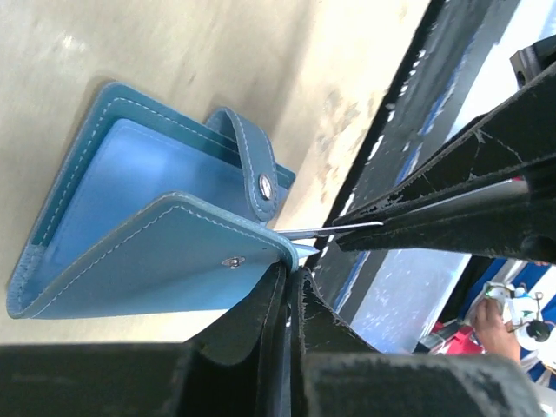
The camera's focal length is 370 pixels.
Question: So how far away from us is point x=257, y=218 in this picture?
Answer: about 13.3 cm

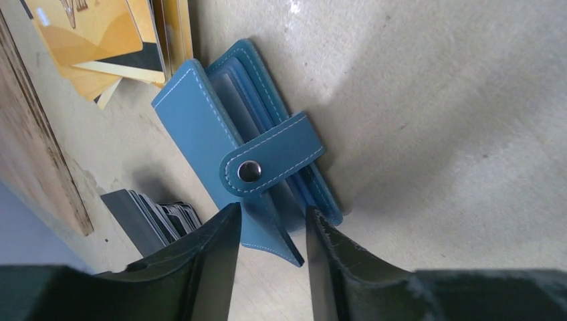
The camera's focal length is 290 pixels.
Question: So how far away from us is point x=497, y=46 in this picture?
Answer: about 9.1 cm

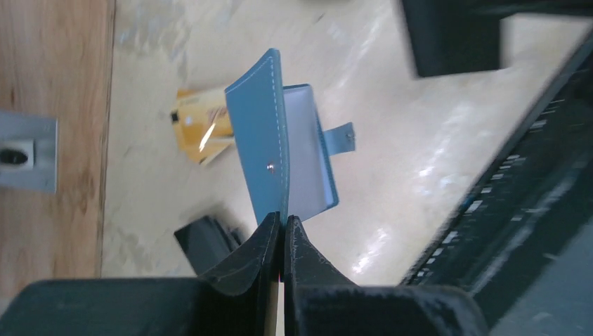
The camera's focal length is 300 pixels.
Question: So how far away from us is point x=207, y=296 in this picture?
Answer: about 3.9 cm

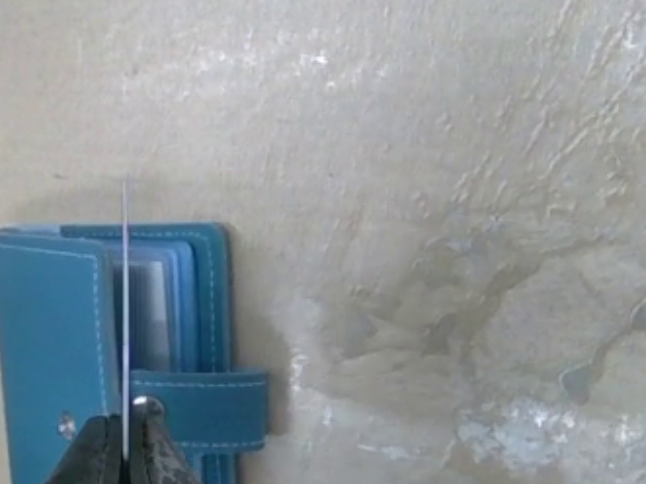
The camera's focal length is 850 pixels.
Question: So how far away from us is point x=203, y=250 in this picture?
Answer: about 22.7 cm

